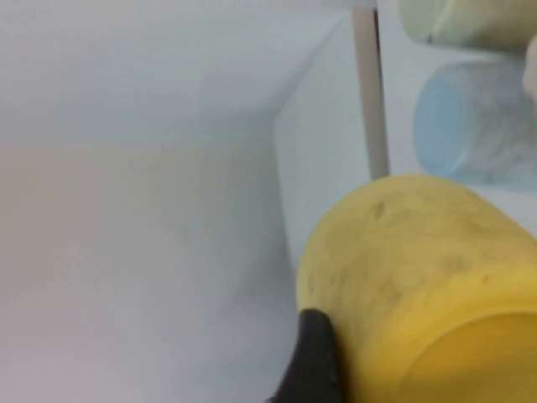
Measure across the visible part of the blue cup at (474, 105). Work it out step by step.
True span ≈ 5.7 cm
Edge pixels: (474, 62), (474, 184)
Apparent span = 184 - 62 = 122 px
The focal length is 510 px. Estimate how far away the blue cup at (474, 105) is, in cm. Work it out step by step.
Distance = focal length × true span / apparent span = 510 × 5.7 / 122 = 23.8 cm
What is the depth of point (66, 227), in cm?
111.1
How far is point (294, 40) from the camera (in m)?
0.825
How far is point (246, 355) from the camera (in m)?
1.206
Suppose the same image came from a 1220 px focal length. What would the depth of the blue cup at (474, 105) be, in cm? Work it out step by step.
Distance = focal length × true span / apparent span = 1220 × 5.7 / 122 = 57.0 cm
